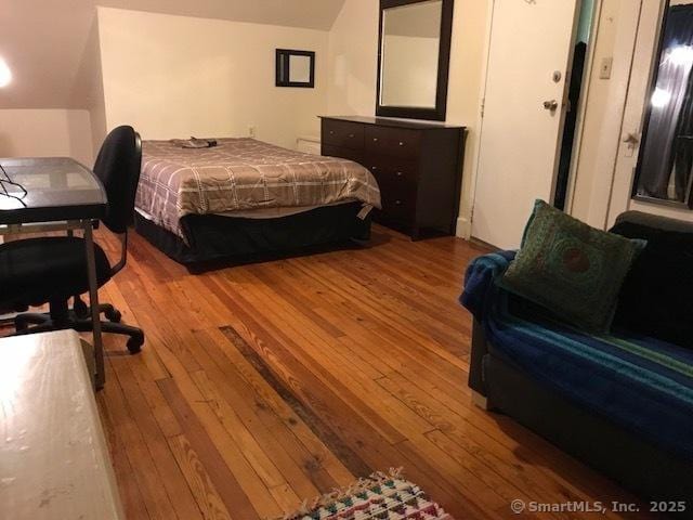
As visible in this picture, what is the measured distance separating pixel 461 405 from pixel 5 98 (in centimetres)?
562

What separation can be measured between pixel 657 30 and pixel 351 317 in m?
2.16

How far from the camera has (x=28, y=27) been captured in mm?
4887

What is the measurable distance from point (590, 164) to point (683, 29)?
2.95 feet

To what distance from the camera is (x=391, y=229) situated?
4820mm

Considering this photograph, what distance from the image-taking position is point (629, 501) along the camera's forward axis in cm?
168

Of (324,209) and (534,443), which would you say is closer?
(534,443)

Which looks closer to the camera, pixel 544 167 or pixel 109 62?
pixel 544 167

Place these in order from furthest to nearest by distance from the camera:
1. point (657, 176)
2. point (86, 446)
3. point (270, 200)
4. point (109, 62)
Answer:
1. point (109, 62)
2. point (270, 200)
3. point (657, 176)
4. point (86, 446)

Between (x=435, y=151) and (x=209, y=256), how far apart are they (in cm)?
193

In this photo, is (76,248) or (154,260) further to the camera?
(154,260)

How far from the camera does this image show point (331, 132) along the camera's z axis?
17.5 ft

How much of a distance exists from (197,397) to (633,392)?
1.53m

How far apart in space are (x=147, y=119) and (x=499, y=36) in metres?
3.42

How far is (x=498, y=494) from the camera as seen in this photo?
1688mm

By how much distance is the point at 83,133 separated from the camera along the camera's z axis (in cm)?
611

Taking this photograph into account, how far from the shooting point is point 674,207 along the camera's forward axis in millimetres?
2877

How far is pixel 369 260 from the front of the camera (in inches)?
156

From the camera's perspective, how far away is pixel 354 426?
2006 mm

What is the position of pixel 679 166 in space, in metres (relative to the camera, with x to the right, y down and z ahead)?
(1.71, -0.48, 2.83)

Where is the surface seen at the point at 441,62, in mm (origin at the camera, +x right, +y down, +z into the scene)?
(781, -1630, 4539)

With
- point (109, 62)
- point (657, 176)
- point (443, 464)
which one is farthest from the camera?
point (109, 62)

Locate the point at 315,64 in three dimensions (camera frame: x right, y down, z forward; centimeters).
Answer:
(-35, -223, 628)
